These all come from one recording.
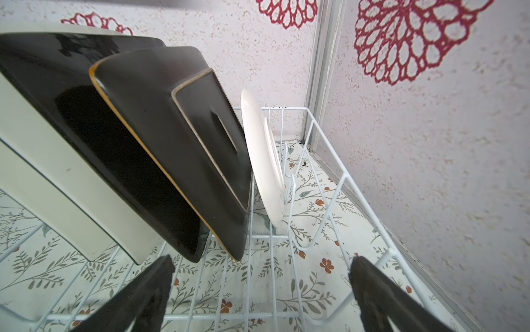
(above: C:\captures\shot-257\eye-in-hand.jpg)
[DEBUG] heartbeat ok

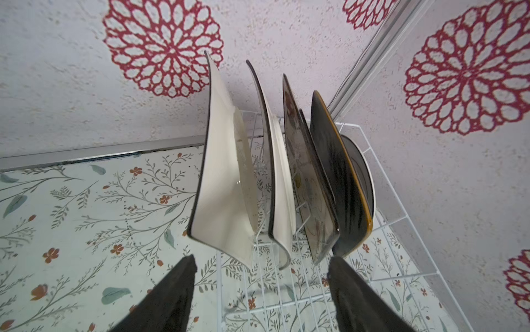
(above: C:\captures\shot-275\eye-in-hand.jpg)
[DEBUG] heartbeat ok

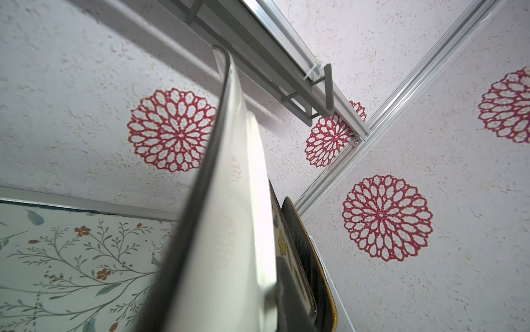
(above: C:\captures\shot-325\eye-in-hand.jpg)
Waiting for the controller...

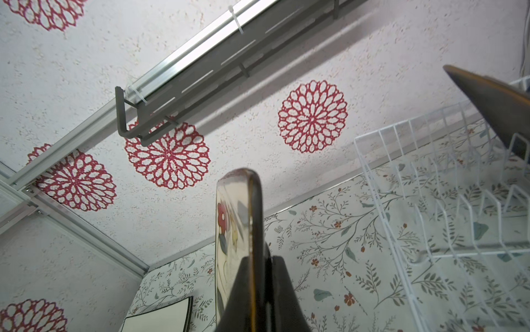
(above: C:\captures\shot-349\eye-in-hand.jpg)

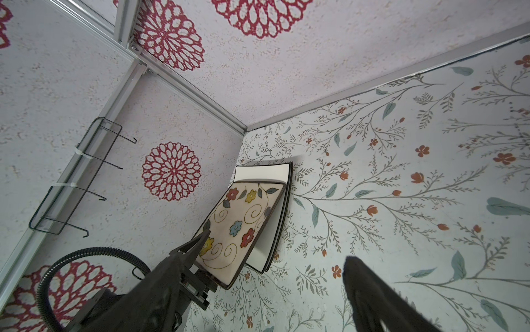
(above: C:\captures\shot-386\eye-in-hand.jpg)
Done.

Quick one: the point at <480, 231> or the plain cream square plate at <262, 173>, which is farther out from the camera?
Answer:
plain cream square plate at <262, 173>
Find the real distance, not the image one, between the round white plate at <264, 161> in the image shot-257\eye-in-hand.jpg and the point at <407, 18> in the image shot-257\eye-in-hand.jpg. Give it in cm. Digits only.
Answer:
30.4
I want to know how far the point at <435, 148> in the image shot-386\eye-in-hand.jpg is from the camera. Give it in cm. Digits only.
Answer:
26.3
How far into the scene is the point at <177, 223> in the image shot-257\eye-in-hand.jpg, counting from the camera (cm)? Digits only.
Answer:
18.1
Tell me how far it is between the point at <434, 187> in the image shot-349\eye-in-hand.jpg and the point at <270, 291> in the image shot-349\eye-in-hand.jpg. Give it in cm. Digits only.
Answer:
43.2
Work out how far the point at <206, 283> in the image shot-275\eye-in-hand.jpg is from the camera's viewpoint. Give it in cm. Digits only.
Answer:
28.2
